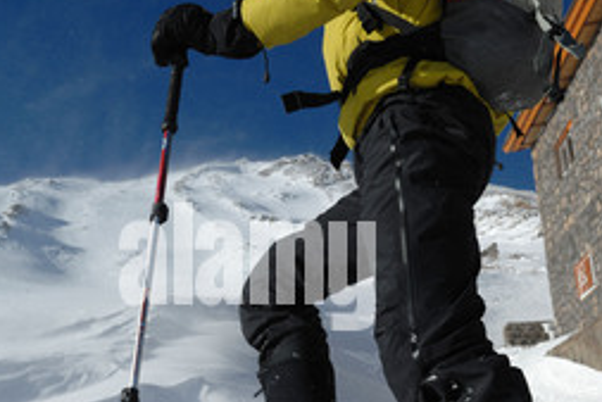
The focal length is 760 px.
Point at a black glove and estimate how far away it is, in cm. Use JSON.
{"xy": [201, 34], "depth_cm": 145.9}
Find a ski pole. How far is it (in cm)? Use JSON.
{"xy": [136, 365], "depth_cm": 162.2}
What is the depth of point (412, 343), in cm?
128.3
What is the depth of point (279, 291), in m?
1.77
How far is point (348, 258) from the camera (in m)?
1.76
